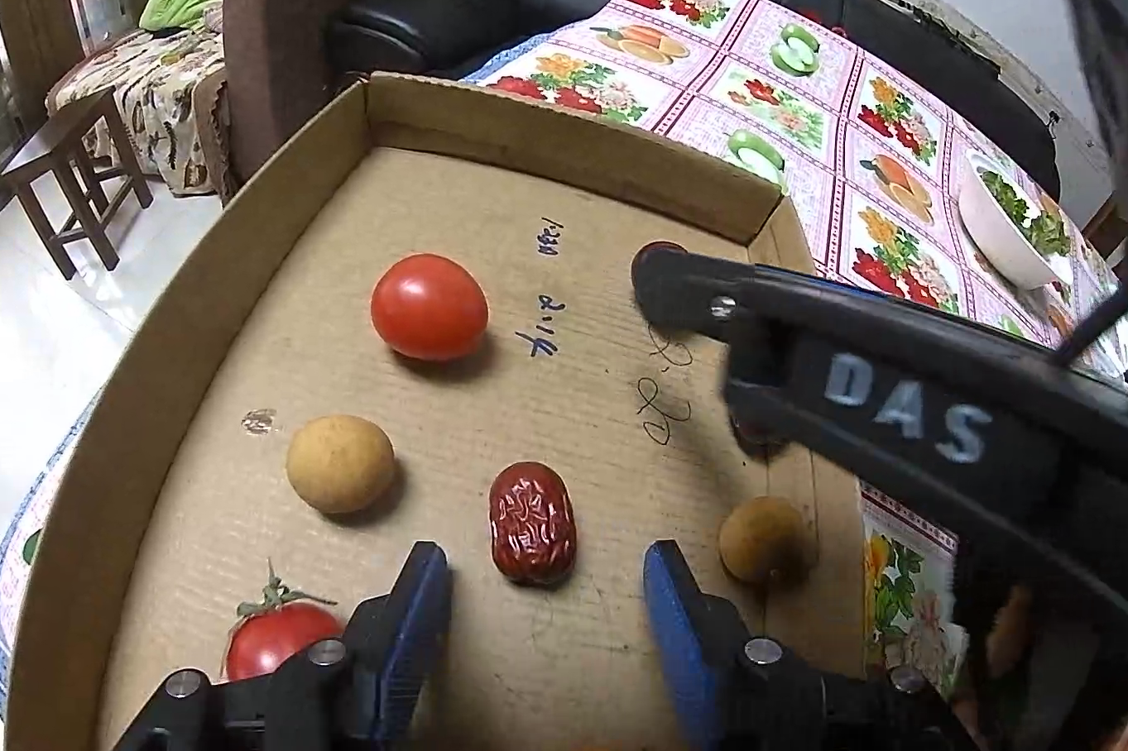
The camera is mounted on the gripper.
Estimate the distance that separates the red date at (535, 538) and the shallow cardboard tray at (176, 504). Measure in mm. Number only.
109
